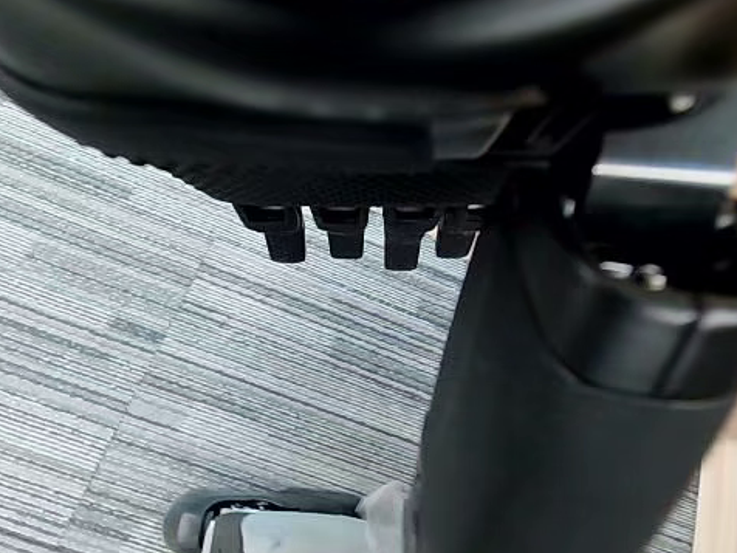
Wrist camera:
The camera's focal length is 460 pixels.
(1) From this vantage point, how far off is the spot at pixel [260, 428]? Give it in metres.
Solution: approximately 0.466 metres
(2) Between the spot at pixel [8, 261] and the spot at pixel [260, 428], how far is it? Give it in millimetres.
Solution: approximately 306 millimetres
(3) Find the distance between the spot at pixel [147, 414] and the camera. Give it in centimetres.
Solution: approximately 45.4 centimetres
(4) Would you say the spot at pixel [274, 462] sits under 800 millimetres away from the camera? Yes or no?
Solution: yes
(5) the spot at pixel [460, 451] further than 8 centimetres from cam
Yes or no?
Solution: no
